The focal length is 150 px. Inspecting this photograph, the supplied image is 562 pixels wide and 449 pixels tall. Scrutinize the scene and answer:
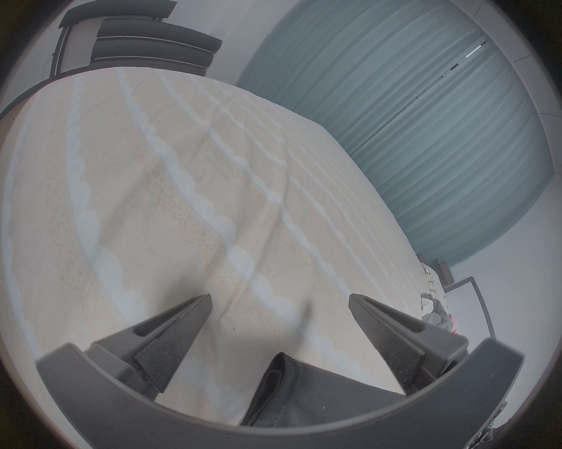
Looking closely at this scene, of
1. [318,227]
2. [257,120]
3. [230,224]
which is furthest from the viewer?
[257,120]

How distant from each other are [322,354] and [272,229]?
0.418 ft

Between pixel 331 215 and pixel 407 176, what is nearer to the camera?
pixel 331 215

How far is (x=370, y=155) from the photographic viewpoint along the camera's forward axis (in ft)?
3.860

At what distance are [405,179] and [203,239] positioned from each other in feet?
5.276

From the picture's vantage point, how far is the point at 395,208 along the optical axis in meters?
1.249

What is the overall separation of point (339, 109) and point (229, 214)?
1.567 metres

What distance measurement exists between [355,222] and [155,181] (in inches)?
13.60

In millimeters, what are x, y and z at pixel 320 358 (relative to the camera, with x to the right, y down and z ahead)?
(36, 118, 104)

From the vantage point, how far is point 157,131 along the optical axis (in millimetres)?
117

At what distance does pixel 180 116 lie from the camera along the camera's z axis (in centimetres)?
15.0

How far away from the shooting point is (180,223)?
0.095 meters

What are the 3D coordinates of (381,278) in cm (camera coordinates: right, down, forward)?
(20.8, 11.0, 26.5)

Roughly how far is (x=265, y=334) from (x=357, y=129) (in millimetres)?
1566

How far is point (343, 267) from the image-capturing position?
0.637ft

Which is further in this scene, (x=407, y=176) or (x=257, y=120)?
(x=407, y=176)

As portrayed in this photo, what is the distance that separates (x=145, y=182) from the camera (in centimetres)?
8.9

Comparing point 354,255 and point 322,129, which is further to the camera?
point 322,129

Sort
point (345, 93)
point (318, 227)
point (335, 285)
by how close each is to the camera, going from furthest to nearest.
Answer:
point (345, 93)
point (318, 227)
point (335, 285)

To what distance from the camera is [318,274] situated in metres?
0.157

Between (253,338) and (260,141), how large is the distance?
26.0 cm

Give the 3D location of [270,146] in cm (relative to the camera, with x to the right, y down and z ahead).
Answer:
(-1.6, -13.5, 24.5)

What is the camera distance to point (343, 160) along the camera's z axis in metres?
0.698
